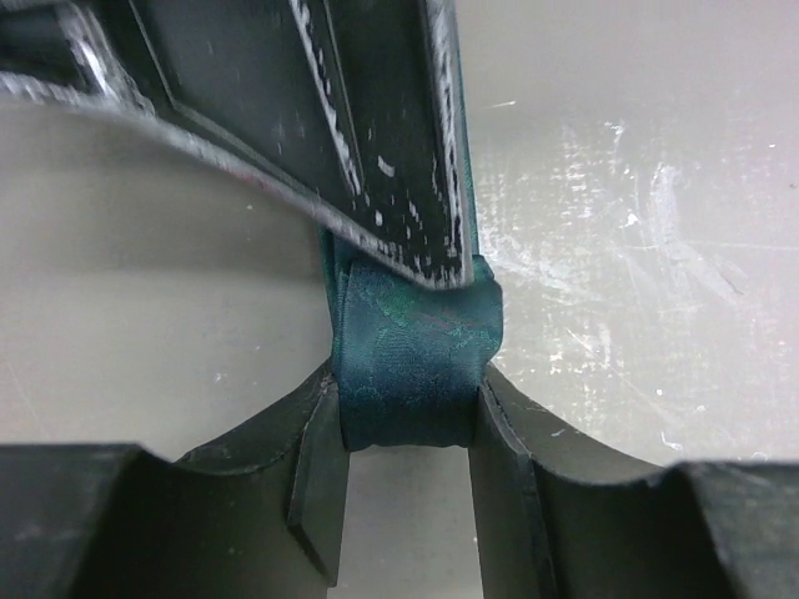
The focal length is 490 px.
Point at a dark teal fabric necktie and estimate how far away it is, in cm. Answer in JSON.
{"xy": [415, 348], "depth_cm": 11.6}
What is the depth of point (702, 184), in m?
0.152
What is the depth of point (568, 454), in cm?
7.3
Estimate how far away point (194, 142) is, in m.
0.093
